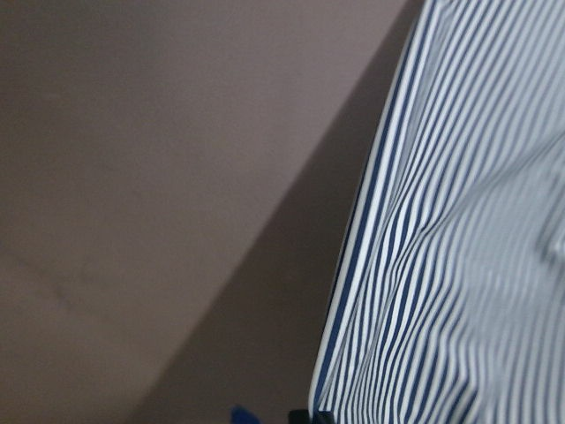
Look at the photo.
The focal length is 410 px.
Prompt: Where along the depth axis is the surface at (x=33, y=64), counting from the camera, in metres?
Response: Close to 0.213 m.

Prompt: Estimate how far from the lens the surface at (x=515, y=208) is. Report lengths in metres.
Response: The depth is 0.269 m.

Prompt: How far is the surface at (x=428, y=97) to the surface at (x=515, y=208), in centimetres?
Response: About 9.4 cm apart.

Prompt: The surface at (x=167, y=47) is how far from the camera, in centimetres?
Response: About 22.6 cm from the camera.

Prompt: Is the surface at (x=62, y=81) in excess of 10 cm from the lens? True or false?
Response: true

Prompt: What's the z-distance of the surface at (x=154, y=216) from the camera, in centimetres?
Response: It's roughly 22.5 cm from the lens.

